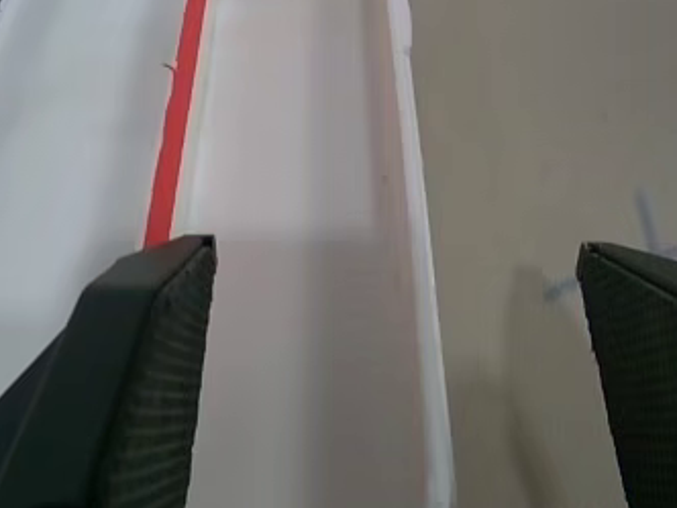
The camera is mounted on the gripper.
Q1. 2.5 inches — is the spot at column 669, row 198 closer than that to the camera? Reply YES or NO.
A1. NO

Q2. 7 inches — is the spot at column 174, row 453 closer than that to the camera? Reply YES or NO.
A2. YES

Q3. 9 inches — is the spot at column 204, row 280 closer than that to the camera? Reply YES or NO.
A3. YES

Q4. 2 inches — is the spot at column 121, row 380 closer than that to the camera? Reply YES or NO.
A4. NO

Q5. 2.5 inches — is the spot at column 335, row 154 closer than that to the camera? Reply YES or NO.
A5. NO

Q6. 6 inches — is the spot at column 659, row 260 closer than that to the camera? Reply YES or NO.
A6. YES

